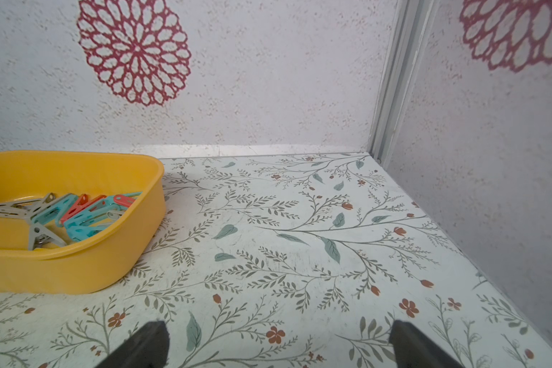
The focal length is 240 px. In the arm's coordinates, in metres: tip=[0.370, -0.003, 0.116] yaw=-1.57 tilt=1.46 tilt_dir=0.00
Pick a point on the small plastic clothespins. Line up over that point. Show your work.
Small plastic clothespins: at (78, 216)
Going straight down, the gripper lands: below the image
Gap right in the image ≈ -0.249 m
Gap up in the image ≈ 0.187 m
Image right, in the arm's axes = (cos(yaw), sin(yaw)) = (cos(-1.57), sin(-1.57)) = (0.001, -1.000)
Image up, in the arm's axes = (-sin(yaw), cos(yaw)) = (1.000, 0.001)
Move = gap right * image right + gap up * image up = -0.249 * (0.001, -1.000) + 0.187 * (1.000, 0.001) = (0.187, 0.249) m
Target = tip + move = (0.370, -0.003) + (0.187, 0.249) = (0.557, 0.246) m
Length of the move = sqrt(0.187^2 + 0.249^2) = 0.311 m
Lined up before the move (within 0.02 m)? 0.311 >= 0.02, so no
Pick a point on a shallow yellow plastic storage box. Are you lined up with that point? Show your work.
Shallow yellow plastic storage box: at (47, 272)
Going straight down, the gripper lands: below the image
Gap right in the image ≈ -0.194 m
Gap up in the image ≈ 0.085 m
Image right, in the arm's axes = (cos(yaw), sin(yaw)) = (cos(-1.57), sin(-1.57)) = (0.001, -1.000)
Image up, in the arm's axes = (-sin(yaw), cos(yaw)) = (1.000, 0.001)
Move = gap right * image right + gap up * image up = -0.194 * (0.001, -1.000) + 0.085 * (1.000, 0.001) = (0.085, 0.194) m
Target = tip + move = (0.370, -0.003) + (0.085, 0.194) = (0.455, 0.191) m
Length of the move = sqrt(0.085^2 + 0.194^2) = 0.212 m
Lined up (within 0.02 m)? 0.212 >= 0.02, so no
